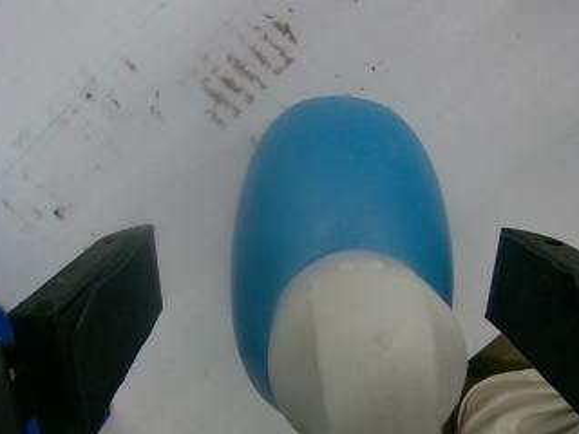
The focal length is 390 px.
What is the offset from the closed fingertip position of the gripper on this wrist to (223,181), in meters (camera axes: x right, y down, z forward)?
(-0.050, -0.030, 0.133)

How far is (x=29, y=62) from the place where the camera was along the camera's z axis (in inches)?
9.20

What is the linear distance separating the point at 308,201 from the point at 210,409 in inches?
9.48

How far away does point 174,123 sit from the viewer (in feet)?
0.79

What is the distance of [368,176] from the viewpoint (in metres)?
0.08

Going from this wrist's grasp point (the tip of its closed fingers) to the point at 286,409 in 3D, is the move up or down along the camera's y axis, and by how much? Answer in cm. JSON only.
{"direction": "down", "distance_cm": 2.2}

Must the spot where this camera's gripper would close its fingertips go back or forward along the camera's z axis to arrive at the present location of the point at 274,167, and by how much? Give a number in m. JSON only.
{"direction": "back", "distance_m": 0.025}

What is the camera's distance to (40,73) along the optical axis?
235 mm

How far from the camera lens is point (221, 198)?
0.25 metres

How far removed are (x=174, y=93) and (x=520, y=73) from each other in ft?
0.69

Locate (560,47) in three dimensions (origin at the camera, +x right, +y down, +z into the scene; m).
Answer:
(0.164, -0.103, 0.239)

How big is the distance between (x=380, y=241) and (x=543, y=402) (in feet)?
1.39

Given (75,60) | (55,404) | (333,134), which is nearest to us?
(55,404)

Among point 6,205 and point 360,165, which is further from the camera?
point 6,205

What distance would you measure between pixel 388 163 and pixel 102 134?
21.0 cm

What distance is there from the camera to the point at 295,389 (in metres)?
0.06

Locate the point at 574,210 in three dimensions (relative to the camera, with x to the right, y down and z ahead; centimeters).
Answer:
(18.4, -0.4, 25.4)

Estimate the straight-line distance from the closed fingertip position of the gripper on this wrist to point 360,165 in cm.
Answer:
3.7

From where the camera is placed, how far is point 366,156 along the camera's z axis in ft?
0.28

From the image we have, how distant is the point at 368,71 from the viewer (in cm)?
23.9

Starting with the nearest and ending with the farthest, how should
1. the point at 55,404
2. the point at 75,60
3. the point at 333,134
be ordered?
the point at 55,404, the point at 333,134, the point at 75,60

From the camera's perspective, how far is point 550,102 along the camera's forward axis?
0.799ft

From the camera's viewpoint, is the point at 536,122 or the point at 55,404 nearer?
the point at 55,404

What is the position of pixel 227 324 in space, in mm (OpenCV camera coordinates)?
(-41, 71, 260)

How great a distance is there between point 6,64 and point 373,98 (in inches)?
8.81

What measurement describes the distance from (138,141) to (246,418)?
199mm

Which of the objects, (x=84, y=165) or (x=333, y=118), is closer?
(x=333, y=118)
